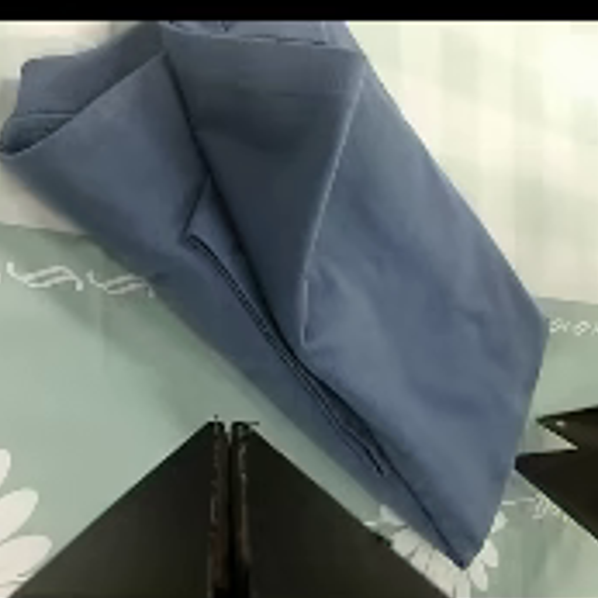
How far is the spot at pixel (496, 150) from where the picture was taken in cm? Answer in JSON. -> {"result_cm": 54.9}
As seen in the photo, which lies farther from the camera: the spot at pixel (589, 260) or the spot at pixel (433, 523)? Answer in JSON. -> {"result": "spot at pixel (589, 260)"}
Determine whether the spot at pixel (551, 267) is positioned at a distance of less than 88cm from the camera. Answer in JSON. -> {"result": true}
Could you estimate how far the spot at pixel (499, 575) is from the camera in cm? Answer in JSON. -> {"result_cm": 51.7}
50cm — is the spot at pixel (260, 115) closer than that to the camera? Answer in JSON. -> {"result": true}
How far from the spot at pixel (433, 523) is the spot at pixel (551, 267) in cm? Answer in JSON. -> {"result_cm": 21.8}
Can you tell if the spot at pixel (416, 70) is more than 100cm away from the camera? Answer in JSON. -> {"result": false}
